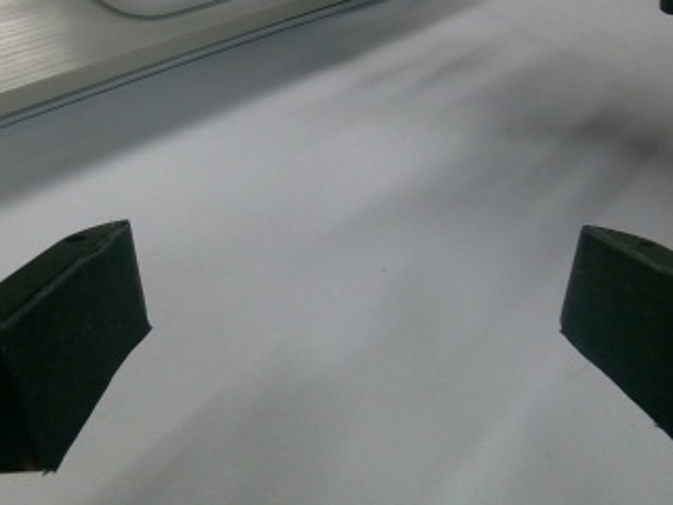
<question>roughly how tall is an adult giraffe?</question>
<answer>an adult giraffe is usually around 4.5 to 5.5 metres tall.</answer>
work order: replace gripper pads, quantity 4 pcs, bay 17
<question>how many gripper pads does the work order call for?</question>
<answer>4 pcs</answer>
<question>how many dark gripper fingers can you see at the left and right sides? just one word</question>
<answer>two</answer>
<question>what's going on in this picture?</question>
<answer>two dark gripper fingers are held open over a mostly empty whitish surface with soft shadows, and part of a silvery metallic-looking object shows at the top left.</answer>
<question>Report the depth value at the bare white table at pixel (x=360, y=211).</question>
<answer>0.187 m</answer>
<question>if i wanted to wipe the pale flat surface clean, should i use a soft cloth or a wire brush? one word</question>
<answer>cloth</answer>
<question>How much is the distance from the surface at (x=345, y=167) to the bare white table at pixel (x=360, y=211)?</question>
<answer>0.027 m</answer>
